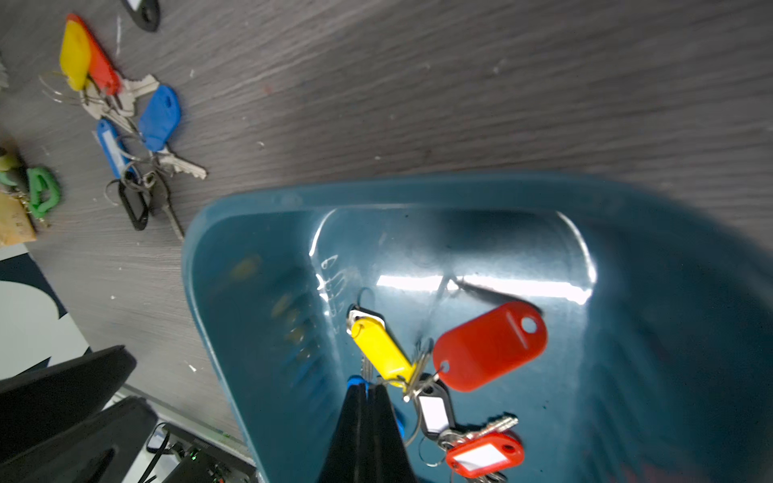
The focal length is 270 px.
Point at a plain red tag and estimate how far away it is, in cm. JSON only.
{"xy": [489, 347], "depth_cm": 12.3}
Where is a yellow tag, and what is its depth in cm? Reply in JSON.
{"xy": [383, 349], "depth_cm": 16.1}
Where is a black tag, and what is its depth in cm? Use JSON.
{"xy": [435, 412], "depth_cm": 16.8}
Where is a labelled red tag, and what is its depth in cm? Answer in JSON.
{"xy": [484, 456], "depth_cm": 16.2}
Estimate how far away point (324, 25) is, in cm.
11.3
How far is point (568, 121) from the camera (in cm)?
9.1
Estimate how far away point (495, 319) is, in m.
0.122
